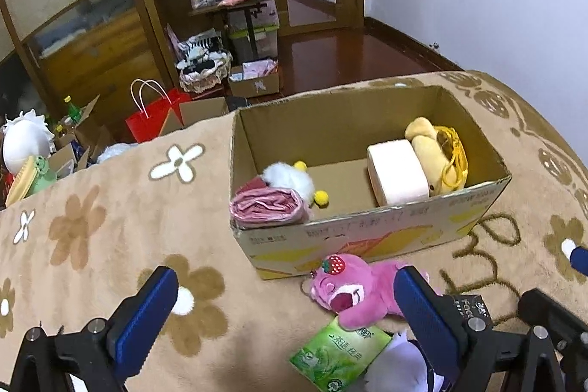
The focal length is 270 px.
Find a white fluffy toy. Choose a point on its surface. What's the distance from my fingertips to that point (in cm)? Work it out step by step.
Where the fingertips would meet: pixel (286, 262), depth: about 13.1 cm
White fluffy toy: pixel (288, 177), depth: about 27.2 cm
Forward = object depth - fingertip depth = 27.2 - 13.1 = 14.1 cm
Right of the fingertips: about 0.2 cm
Down from the fingertips: about -5.1 cm
Total distance = sqrt(forward^2 + right^2 + down^2) = sqrt(14.1^2 + 0.2^2 + (-5.1)^2) = 15.0 cm
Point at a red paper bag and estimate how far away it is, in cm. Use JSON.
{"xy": [153, 120], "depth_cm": 75.1}
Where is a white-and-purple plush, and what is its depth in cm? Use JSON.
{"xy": [393, 381], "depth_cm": 15.6}
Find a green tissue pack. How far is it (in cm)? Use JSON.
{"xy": [339, 359], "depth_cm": 18.1}
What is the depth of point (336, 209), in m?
0.299
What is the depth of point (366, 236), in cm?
20.0
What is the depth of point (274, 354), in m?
0.214
